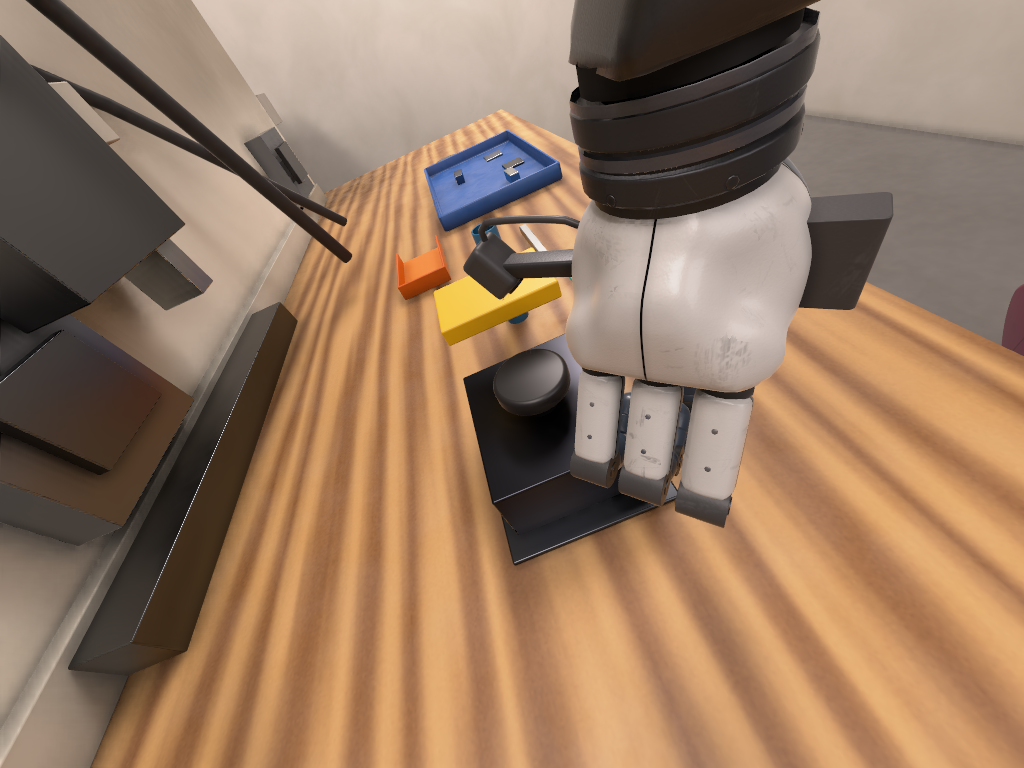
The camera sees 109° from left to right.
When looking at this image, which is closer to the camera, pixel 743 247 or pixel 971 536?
pixel 743 247

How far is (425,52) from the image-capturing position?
92.52 inches

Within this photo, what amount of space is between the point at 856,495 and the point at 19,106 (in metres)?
0.782

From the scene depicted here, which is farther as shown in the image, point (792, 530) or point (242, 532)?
point (242, 532)

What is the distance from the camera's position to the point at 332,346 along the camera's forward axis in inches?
24.57

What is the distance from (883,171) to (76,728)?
2.638m

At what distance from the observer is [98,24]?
667 mm

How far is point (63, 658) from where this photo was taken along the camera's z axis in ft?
0.984

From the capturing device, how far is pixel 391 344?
1.859ft

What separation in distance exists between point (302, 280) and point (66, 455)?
666 millimetres

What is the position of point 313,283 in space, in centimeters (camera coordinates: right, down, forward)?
(-46.4, -23.5, 85.9)

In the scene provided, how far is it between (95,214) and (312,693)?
1.643 ft

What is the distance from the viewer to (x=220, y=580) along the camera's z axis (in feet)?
1.221

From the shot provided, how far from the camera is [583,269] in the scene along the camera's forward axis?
13.7 cm

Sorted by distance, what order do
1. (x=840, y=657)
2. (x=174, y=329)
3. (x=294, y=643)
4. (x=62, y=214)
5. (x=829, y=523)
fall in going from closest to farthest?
(x=840, y=657), (x=829, y=523), (x=294, y=643), (x=62, y=214), (x=174, y=329)

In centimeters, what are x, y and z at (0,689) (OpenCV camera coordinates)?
(-38.6, 23.1, 27.7)

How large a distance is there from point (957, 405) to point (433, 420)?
442 mm

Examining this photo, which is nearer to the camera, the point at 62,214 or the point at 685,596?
the point at 685,596

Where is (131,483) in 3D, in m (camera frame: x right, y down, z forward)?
(-0.383, 0.100, 0.369)

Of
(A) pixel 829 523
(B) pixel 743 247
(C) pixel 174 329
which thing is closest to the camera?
(B) pixel 743 247

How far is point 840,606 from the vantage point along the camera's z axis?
8.42 inches

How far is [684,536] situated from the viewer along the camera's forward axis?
264 mm

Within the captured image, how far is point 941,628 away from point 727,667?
4.36 inches
